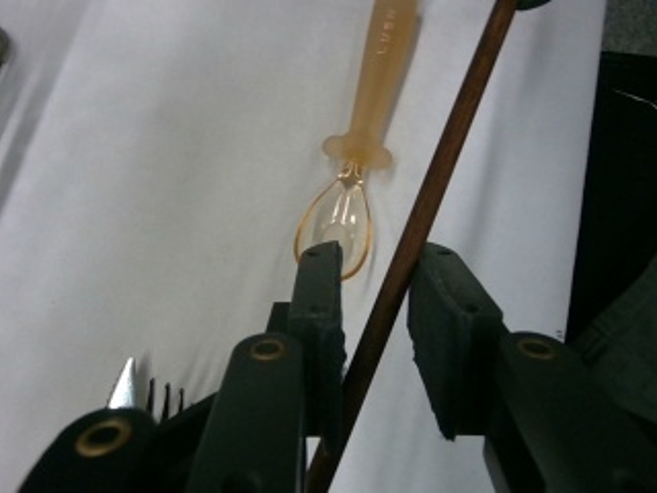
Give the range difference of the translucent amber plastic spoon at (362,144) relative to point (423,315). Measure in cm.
8.2
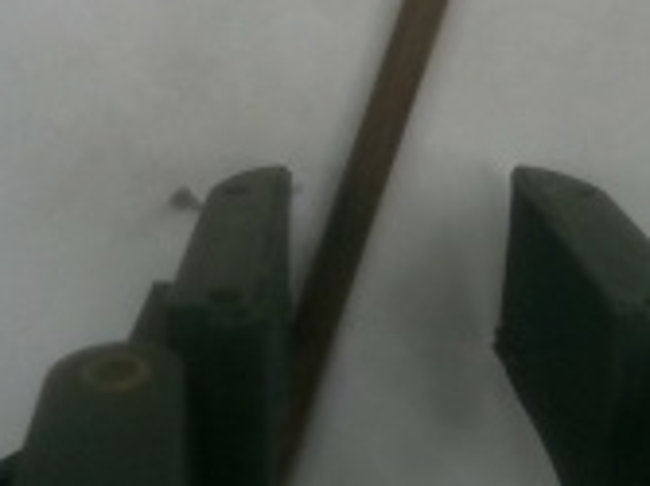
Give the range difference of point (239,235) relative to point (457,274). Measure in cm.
-3.4
